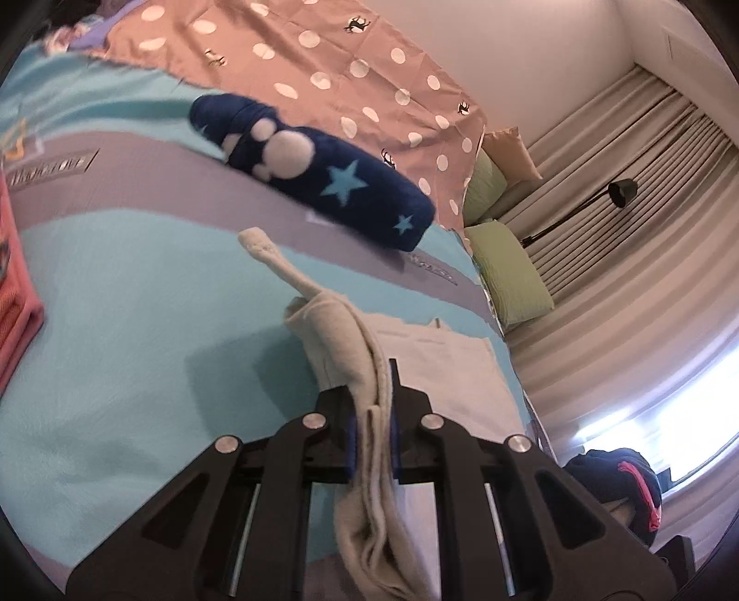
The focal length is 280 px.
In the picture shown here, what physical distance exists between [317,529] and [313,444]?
0.370 feet

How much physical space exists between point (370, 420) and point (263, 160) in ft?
1.042

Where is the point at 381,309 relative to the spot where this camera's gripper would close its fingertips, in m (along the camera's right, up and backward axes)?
(0.012, 0.018, -0.168)

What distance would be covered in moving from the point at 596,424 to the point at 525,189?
129.8cm

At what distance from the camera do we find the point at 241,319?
0.578 feet

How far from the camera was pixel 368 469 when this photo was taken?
0.077 meters

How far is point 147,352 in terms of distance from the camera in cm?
11.7

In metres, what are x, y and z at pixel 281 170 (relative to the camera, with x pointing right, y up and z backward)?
(-0.105, 0.147, -0.305)

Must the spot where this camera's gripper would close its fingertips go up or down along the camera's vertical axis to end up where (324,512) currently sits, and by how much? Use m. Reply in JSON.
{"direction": "down", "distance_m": 0.099}

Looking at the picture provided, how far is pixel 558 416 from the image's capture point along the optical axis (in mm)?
1052

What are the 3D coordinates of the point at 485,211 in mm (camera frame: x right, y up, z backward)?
(619, 439, -1388)

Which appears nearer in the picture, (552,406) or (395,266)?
(395,266)

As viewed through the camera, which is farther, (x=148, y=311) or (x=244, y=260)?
(x=244, y=260)

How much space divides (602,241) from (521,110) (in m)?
0.798

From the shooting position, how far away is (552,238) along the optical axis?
1220mm

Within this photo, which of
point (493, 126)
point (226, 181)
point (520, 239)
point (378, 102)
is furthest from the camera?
point (520, 239)

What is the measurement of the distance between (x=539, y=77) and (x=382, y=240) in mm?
1480

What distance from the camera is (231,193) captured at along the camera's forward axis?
9.85 inches

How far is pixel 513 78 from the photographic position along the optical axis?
0.956 metres

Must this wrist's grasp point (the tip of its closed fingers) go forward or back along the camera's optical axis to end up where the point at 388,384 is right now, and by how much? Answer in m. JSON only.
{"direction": "back", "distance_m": 0.035}

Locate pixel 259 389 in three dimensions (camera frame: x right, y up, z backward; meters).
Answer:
(-0.068, -0.059, -0.159)

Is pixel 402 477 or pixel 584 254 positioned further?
pixel 584 254

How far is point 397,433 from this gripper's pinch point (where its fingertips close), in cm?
5.6

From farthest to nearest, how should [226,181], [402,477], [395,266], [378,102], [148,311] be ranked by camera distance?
[378,102]
[395,266]
[226,181]
[148,311]
[402,477]

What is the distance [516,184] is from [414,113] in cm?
85.4

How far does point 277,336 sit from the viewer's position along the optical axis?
0.191 meters

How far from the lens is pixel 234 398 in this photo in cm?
14.3
